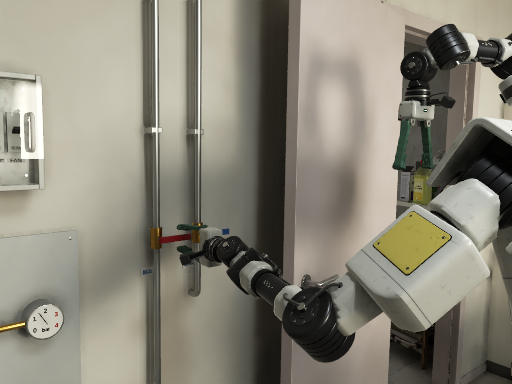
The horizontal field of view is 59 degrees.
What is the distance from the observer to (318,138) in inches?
56.08

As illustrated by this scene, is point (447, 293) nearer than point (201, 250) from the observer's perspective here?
Yes

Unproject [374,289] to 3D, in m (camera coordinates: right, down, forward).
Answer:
(0.189, 0.155, 0.716)

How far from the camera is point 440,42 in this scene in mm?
1074

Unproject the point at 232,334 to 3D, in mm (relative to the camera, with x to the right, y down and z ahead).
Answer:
(-82, 497, 1567)

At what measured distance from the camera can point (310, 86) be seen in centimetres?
136.4

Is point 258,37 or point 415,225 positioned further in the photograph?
point 258,37

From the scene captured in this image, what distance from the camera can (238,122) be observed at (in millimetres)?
1502

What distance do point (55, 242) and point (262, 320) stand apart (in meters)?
0.81

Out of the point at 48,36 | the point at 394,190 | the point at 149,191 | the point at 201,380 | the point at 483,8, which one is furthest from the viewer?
the point at 483,8

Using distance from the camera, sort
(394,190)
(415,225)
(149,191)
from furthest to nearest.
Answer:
(394,190), (149,191), (415,225)

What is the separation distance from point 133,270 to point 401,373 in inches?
90.81

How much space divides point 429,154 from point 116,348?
1.03 m

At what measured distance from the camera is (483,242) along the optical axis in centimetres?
73.0

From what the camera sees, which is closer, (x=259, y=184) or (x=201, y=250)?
(x=201, y=250)

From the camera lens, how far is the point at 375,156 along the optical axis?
5.856 feet

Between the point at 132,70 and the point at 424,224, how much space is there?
0.89 m

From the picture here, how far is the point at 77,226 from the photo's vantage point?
1189 millimetres

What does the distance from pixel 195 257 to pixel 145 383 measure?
50.2 centimetres

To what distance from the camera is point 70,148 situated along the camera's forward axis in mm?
1160

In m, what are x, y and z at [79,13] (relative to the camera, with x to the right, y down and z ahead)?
(-0.450, -0.455, 1.145)

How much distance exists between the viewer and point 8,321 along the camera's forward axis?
3.598ft

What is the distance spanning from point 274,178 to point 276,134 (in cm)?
15.9
